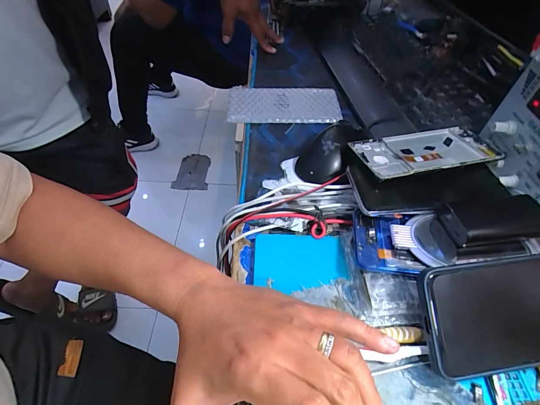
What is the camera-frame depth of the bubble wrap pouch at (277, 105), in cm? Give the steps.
Edges: (228, 105), (339, 106)
Actual size across the view ~ 17.5 cm
Size in the image = sqrt((339 - 228)**2 + (106 - 105)**2) = 111 px
Focal length ~ 320 px
Depth = focal length * actual size / size in the image = 320 * 17.5 / 111 = 50.5 cm
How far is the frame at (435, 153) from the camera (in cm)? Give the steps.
Edges: (349, 143), (503, 157)
Actual size across the view ~ 18.0 cm
Size in the image = sqrt((503 - 349)**2 + (157 - 143)**2) = 155 px
Depth = focal length * actual size / size in the image = 320 * 18.0 / 155 = 37.2 cm
